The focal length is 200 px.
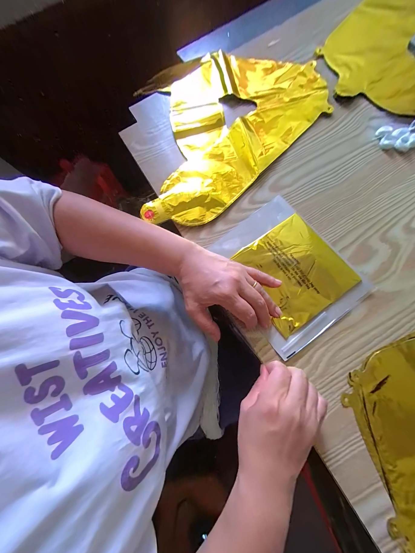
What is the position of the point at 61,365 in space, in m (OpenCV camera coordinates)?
(-0.118, 0.073, 0.162)

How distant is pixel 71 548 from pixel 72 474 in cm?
4.0

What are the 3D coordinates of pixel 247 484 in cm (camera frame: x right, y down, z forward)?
(3.8, 19.9, 19.0)

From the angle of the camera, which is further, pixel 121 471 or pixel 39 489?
pixel 121 471

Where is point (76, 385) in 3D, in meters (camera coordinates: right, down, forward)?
(-0.112, 0.093, 0.170)

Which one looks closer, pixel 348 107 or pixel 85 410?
pixel 85 410

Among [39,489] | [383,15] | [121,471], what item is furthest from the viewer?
[383,15]

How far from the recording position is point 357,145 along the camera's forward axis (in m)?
0.35

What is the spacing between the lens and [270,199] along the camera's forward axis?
32.8 cm

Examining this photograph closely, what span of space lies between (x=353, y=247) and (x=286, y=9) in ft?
2.13

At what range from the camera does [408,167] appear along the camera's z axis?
1.076 feet

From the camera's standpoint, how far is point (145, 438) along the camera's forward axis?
19.2 centimetres

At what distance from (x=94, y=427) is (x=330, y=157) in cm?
48.3

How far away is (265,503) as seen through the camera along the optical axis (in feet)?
0.59

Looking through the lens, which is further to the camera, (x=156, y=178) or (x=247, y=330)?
(x=156, y=178)

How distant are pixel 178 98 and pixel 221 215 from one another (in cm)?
27.0

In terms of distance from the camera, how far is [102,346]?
19.1 cm

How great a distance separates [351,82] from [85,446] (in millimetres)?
655

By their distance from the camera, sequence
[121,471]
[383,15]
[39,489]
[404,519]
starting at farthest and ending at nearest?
[383,15] → [404,519] → [121,471] → [39,489]

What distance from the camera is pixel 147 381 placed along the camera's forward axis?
0.22 meters

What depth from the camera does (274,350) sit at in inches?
10.67

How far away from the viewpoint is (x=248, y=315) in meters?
0.24

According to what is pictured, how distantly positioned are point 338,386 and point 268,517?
0.16 m
